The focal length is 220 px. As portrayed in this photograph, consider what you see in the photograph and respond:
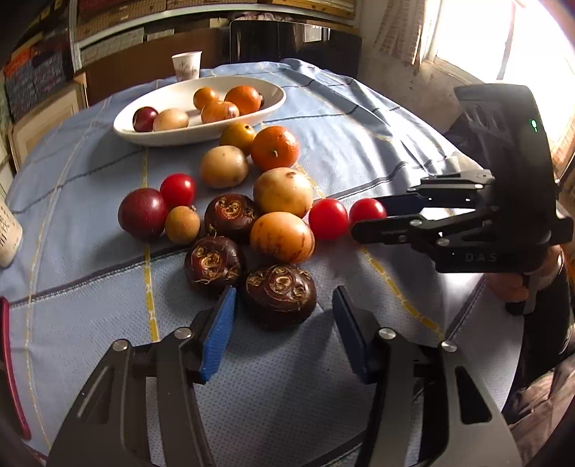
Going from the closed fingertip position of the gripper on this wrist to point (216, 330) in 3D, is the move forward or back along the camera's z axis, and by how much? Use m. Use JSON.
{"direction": "back", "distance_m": 0.049}

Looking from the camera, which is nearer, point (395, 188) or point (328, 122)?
point (395, 188)

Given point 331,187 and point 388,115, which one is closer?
point 331,187

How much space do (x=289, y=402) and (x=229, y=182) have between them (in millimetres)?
168

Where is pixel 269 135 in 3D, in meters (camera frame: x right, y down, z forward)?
(-0.013, -0.090, 0.182)

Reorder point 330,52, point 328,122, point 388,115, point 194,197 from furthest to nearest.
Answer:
point 330,52 → point 388,115 → point 328,122 → point 194,197

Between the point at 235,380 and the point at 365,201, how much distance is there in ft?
0.500

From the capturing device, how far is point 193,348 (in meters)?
0.071

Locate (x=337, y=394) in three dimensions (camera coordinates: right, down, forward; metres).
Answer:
(0.029, 0.085, 0.095)

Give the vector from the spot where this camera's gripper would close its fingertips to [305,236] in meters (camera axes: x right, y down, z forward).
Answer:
(0.013, -0.035, 0.001)

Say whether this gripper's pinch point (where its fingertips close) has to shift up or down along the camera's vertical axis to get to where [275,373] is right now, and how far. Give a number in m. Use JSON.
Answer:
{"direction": "down", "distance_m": 0.039}

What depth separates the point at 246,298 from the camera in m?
0.116

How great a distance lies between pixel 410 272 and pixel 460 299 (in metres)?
0.054

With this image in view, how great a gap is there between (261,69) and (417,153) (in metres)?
0.503

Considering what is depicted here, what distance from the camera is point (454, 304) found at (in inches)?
5.05

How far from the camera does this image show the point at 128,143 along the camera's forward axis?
0.770 ft

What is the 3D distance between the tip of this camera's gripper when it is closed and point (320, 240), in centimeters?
5.3

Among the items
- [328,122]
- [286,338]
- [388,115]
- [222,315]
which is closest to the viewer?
[222,315]

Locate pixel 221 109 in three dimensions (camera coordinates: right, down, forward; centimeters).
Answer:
(-6.9, -14.1, 20.8)

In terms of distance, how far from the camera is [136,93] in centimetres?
38.0

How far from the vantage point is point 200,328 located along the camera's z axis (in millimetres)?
81

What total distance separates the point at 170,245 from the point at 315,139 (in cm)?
21.4

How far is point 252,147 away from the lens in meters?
0.191

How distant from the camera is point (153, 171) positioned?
200 mm

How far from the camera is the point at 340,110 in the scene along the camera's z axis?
34.6cm

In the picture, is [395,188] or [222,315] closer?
[222,315]

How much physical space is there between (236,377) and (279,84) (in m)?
0.519
